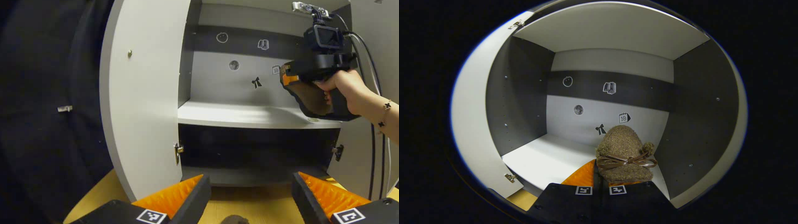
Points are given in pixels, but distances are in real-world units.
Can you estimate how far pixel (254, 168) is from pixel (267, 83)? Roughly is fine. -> I get 15 inches.
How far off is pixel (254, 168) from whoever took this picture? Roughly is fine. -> Estimated at 19 inches.
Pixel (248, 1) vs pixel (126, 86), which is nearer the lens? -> Pixel (126, 86).
